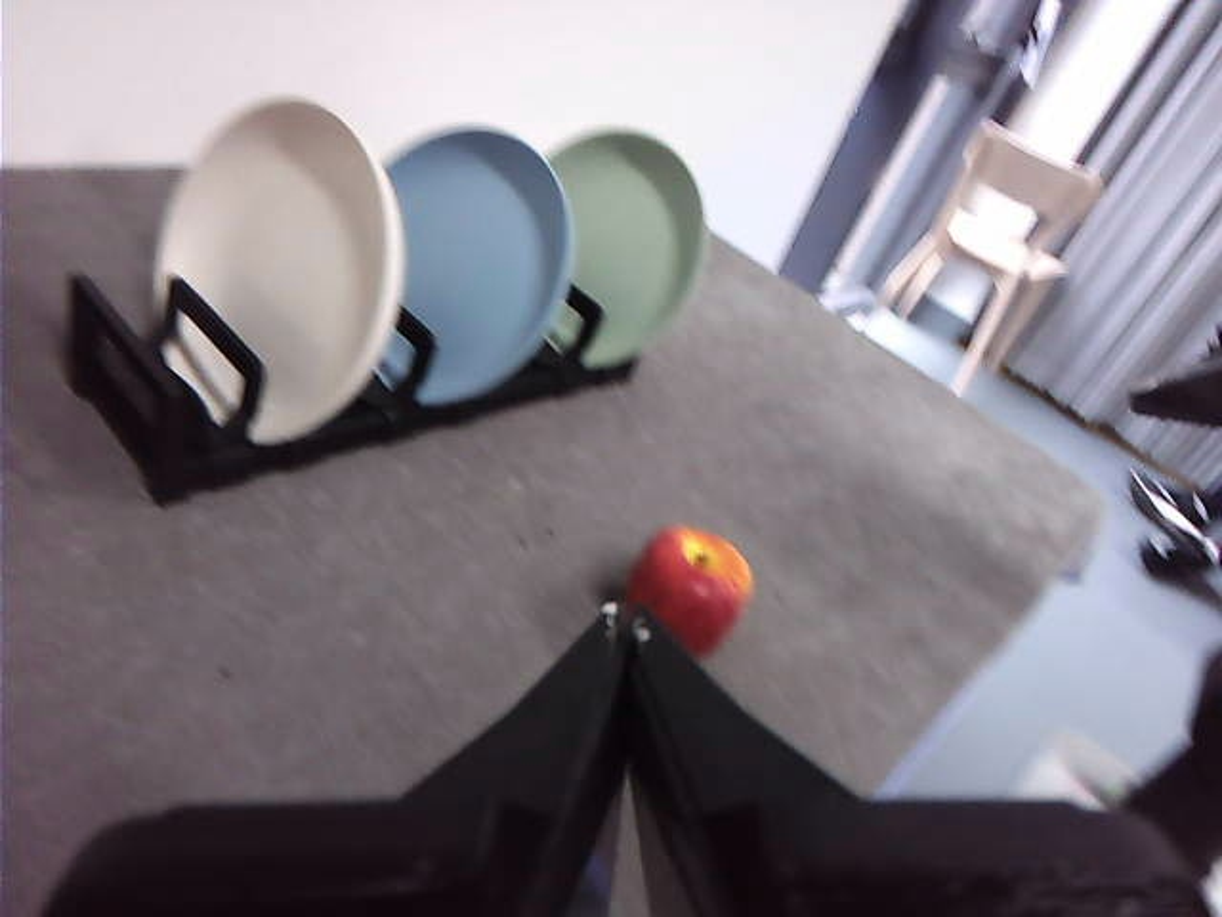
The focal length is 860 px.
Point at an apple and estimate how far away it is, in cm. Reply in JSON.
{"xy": [690, 587], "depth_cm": 48.1}
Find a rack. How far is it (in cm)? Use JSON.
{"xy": [134, 390], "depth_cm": 49.6}
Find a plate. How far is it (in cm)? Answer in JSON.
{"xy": [281, 264], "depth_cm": 54.4}
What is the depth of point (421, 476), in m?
0.570
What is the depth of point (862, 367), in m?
0.968
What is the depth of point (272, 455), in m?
0.526
